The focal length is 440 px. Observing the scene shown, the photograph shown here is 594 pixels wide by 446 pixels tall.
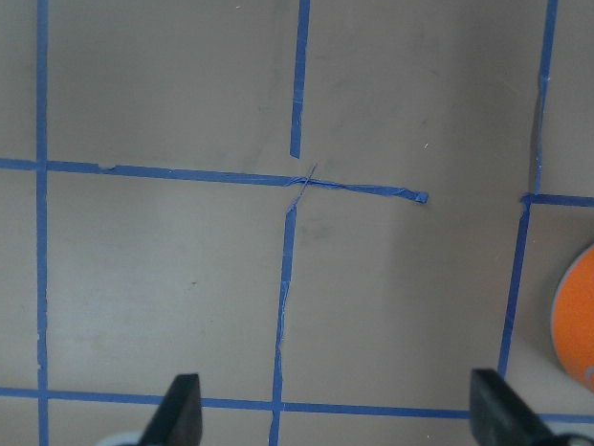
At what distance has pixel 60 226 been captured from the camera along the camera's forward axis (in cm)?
43.7

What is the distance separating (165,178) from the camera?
433 mm

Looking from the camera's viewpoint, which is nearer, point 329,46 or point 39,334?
point 329,46

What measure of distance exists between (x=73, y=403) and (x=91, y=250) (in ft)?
0.54

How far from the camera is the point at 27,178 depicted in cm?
43.0

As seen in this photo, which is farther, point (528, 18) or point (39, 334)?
point (39, 334)

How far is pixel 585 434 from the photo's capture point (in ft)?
1.59

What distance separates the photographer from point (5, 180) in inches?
16.91

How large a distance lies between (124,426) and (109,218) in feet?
0.73

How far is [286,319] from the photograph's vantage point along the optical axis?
1.498 feet

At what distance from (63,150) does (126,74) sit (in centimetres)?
9.6

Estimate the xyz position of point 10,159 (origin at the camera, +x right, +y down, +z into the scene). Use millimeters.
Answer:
(-276, -61, 427)

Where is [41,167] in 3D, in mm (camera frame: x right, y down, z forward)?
(-246, -53, 429)

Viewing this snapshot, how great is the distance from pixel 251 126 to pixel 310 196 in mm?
89

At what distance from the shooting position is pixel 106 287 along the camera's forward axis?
447 millimetres

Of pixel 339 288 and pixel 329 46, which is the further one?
pixel 339 288

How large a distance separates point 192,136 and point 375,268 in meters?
0.22

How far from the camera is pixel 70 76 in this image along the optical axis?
41.7 centimetres

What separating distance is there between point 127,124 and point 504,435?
1.327 feet

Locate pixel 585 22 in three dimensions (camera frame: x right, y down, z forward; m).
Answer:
(0.278, -0.193, 0.422)

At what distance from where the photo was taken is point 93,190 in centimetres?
43.3
